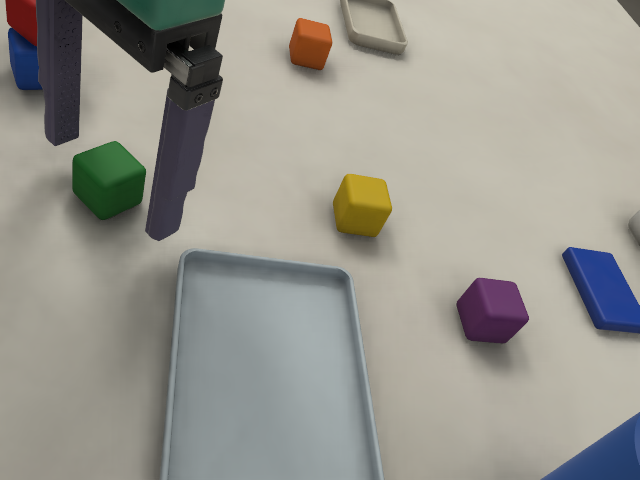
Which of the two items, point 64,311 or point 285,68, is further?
point 285,68

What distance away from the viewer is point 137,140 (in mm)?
413

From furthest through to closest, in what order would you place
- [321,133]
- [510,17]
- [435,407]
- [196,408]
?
[510,17]
[321,133]
[435,407]
[196,408]

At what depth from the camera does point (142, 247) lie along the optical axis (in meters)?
0.355

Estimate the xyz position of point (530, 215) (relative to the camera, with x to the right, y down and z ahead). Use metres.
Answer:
(0.178, -0.021, 0.500)

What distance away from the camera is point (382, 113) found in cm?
53.1

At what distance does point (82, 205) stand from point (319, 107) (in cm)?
22.6

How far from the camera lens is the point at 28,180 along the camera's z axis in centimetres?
36.1

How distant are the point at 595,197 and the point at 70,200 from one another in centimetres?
45.2

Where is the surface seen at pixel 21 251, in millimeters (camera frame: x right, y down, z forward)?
(-166, 6, 328)

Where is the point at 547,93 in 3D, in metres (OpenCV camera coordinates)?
(0.255, -0.164, 0.662)

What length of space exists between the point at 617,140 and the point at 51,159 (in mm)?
563

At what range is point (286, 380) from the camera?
323 millimetres

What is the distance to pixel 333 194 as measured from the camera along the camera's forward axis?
440 millimetres

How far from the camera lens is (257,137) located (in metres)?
0.455

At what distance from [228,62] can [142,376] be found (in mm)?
304

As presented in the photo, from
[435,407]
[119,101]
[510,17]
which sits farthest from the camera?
[510,17]

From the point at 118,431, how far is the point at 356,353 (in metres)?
0.135

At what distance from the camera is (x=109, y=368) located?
0.984 ft

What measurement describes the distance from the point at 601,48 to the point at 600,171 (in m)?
0.310

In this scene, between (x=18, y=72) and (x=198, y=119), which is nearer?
(x=198, y=119)

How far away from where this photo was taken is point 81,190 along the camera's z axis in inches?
13.91

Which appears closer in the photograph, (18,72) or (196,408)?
(196,408)
